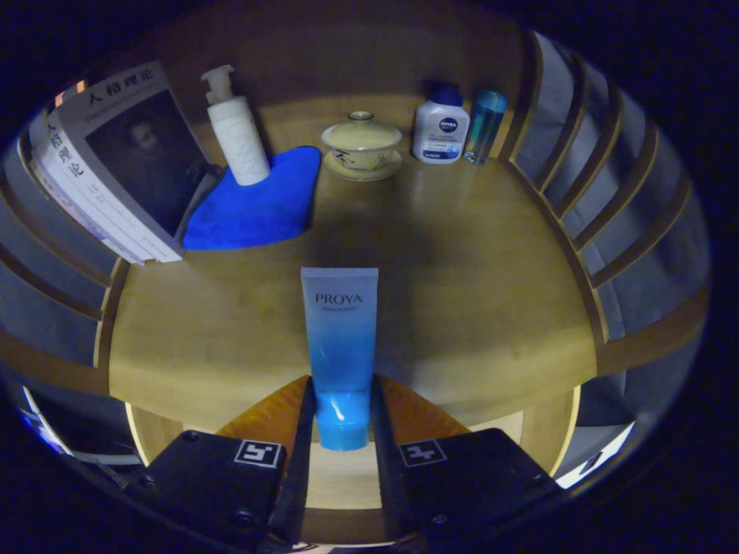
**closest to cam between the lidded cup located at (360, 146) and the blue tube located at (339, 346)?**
the blue tube

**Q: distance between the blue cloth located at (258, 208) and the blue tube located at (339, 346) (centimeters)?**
18 cm

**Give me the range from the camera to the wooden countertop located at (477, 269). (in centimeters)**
20 cm

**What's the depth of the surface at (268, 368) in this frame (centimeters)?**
16 cm

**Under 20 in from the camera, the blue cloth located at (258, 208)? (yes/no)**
yes

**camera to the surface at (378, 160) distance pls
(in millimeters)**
224 mm

